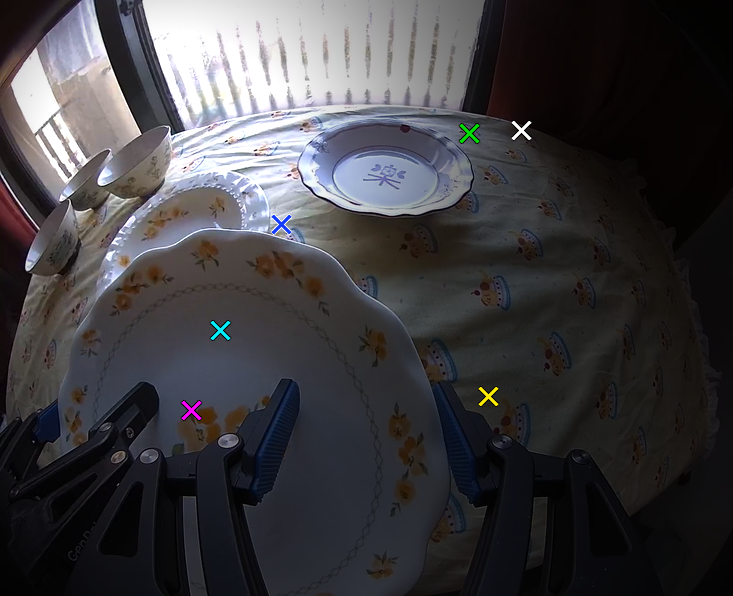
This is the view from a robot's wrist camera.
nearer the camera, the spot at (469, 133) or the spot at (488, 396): The spot at (488, 396)
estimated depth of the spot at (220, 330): 5.0 in
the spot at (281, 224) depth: 10.0 in
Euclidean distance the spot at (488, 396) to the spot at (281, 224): 9.3 in
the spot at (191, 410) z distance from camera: 4.6 in
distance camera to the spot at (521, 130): 13.6 in
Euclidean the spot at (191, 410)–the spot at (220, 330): 1.7 in
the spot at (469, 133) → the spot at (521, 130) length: 4.6 in
